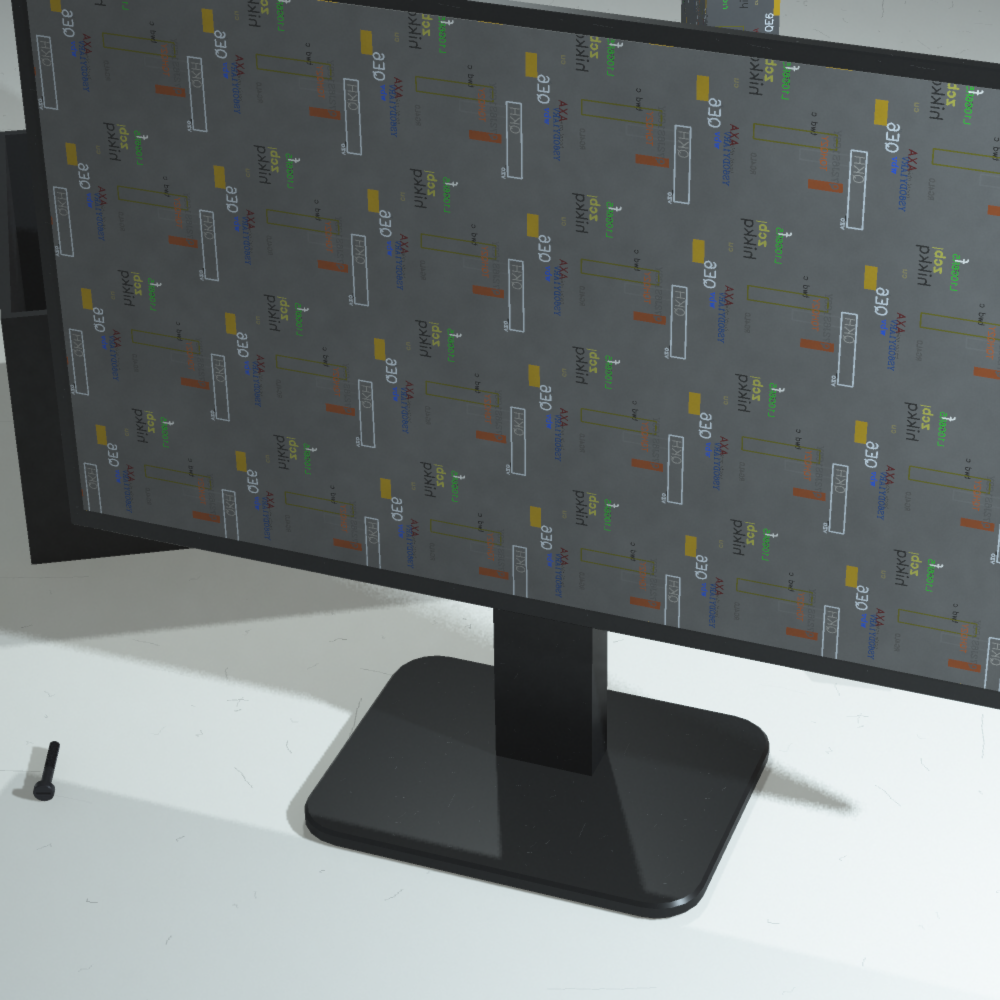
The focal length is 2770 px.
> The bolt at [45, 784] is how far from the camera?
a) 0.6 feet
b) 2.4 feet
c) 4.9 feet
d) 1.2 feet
c
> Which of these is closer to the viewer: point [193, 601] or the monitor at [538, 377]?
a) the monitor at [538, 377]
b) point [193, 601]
a
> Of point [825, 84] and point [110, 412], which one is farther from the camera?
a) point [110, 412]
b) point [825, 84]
a
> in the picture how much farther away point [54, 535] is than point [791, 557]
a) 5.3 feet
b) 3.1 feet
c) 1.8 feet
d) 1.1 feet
d
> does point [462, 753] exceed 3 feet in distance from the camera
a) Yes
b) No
a
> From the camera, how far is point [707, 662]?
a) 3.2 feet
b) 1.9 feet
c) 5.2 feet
c
